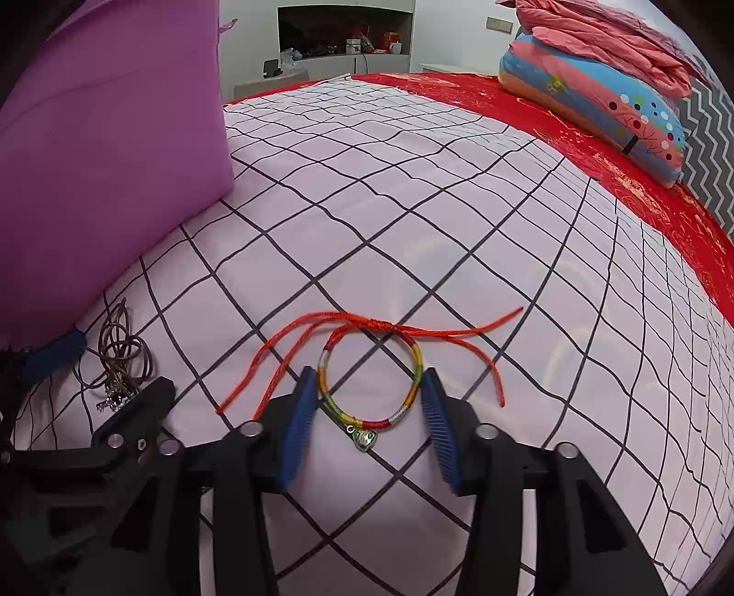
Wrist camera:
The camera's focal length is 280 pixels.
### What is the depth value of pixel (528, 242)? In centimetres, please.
17cm

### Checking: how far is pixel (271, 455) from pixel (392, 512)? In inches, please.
2in

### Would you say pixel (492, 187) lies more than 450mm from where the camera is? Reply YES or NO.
NO

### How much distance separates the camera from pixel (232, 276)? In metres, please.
0.14m

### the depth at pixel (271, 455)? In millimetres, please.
69mm

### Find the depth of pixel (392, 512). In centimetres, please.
9cm

